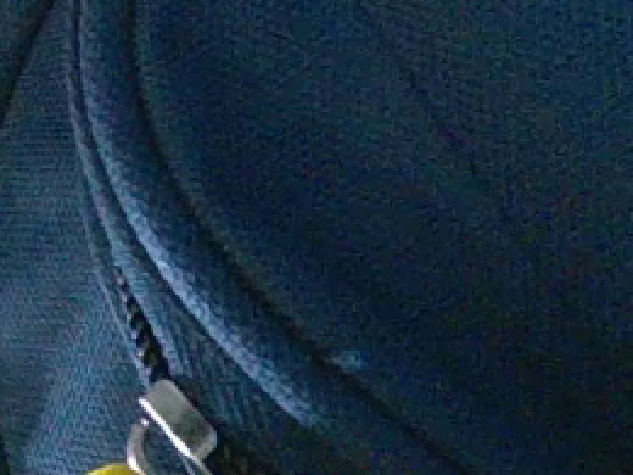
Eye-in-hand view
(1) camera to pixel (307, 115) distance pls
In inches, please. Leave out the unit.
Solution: 3.7
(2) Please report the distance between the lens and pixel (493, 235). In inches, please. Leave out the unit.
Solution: 3.7
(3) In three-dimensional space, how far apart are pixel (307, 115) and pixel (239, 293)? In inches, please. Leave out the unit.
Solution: 0.8
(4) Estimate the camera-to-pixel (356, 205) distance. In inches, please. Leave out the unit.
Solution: 3.6
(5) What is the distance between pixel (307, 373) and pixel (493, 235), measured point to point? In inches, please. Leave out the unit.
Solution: 1.0
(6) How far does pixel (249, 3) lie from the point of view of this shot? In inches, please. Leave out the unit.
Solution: 3.8
